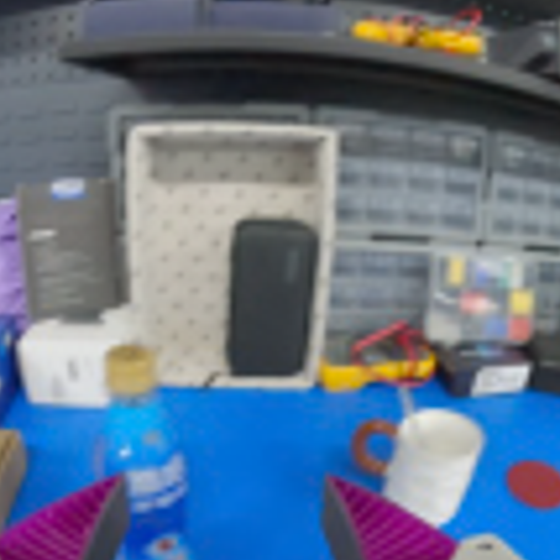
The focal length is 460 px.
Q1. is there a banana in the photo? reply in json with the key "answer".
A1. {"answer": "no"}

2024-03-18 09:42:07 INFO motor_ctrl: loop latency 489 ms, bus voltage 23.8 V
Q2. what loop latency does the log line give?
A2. the loop latency is 489 ms.

Q3. For this photo, is the spot at pixel x=102, y=232 or the spot at pixel x=499, y=557 closer to the camera?
A3. The spot at pixel x=499, y=557.

Q4. Need to know the nearer one: the spot at pixel x=552, y=395 or the white cup at pixel x=431, y=463.
A4. The white cup at pixel x=431, y=463.

Q5. Which object, the spot at pixel x=437, y=421 or the spot at pixel x=13, y=337, has more distance to the camera?
A5. The spot at pixel x=13, y=337.

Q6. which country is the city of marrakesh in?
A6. marrakesh is in morocco.

Q7. How far away does the spot at pixel x=368, y=138 sit from the point where this was shot (centimetres)?
A7. Approximately 62.5 cm.

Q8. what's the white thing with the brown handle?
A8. it's a mug.

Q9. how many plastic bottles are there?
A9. there's one plastic bottle.

